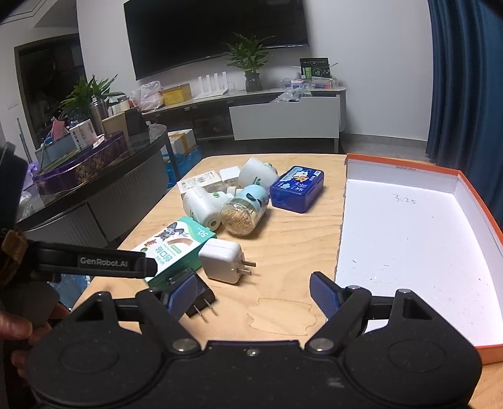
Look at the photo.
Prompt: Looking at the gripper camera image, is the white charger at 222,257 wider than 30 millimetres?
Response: yes

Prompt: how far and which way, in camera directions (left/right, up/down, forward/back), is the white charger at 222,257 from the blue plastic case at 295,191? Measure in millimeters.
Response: 89 millimetres to the left / 77 millimetres down / 95 millimetres back

